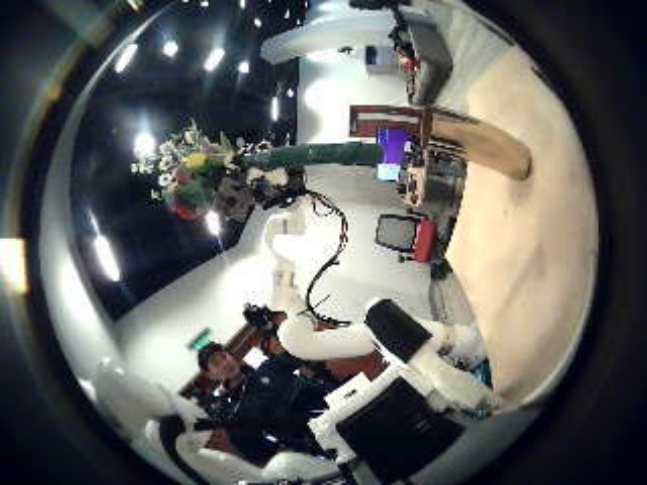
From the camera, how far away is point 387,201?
2.333 metres

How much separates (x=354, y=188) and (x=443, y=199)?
4.588ft

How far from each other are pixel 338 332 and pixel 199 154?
1.838 feet

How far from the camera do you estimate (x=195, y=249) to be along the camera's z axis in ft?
6.422

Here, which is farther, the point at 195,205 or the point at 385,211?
the point at 385,211

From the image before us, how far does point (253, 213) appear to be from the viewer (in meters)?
2.877

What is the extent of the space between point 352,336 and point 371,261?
1.955 m

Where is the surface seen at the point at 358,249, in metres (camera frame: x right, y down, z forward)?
(0.611, 0.169, 2.306)

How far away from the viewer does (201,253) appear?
2058 millimetres

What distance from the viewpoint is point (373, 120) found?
3067 mm

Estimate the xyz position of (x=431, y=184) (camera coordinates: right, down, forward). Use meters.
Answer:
(1.673, -0.799, 1.876)

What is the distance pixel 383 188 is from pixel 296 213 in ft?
7.125

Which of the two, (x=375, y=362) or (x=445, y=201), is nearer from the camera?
(x=375, y=362)

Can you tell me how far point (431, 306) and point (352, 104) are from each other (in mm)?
4504

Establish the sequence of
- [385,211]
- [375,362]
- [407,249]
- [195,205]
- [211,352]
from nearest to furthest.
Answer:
1. [195,205]
2. [211,352]
3. [375,362]
4. [407,249]
5. [385,211]

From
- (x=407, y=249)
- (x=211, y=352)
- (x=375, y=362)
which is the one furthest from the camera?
(x=407, y=249)

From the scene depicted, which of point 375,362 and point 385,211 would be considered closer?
point 375,362

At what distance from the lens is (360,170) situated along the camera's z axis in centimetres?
221.6

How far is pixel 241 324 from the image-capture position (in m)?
1.375

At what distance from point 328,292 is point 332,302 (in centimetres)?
15.4

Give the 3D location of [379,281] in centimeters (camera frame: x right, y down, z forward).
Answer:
(83.4, 60.3, 200.4)

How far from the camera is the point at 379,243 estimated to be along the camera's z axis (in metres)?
1.959

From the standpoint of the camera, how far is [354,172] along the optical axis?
226.2cm
